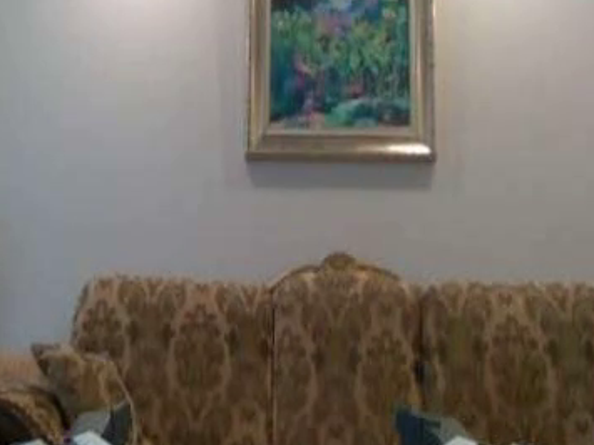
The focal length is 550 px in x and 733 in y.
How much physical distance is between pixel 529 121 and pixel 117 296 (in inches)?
68.83

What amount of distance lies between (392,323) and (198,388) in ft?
2.31

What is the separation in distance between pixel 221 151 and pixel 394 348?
36.85 inches

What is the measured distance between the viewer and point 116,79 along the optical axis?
7.619 feet

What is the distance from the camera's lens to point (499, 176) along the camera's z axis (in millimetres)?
2352

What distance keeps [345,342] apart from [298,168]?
0.64m

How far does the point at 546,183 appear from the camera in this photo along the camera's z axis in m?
2.35

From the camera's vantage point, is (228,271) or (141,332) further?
(228,271)

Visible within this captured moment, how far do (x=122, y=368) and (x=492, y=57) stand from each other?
5.841 ft

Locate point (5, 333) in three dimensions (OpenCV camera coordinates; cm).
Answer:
(-122.9, 35.1, 215.4)

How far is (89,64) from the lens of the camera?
7.629 ft

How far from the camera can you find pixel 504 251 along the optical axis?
2314mm

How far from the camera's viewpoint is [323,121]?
2345mm

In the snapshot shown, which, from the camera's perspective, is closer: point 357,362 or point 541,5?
point 357,362

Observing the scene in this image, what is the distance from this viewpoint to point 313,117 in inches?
92.28

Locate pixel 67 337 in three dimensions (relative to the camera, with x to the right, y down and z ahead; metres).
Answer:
(-0.954, 0.356, 2.155)

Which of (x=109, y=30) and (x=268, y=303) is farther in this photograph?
(x=109, y=30)

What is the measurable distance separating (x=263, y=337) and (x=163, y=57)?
1050 millimetres

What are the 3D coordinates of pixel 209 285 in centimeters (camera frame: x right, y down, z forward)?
(-32.6, 17.3, 198.9)

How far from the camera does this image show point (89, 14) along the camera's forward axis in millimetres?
2355

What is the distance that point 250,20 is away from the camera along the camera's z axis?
2.35 metres
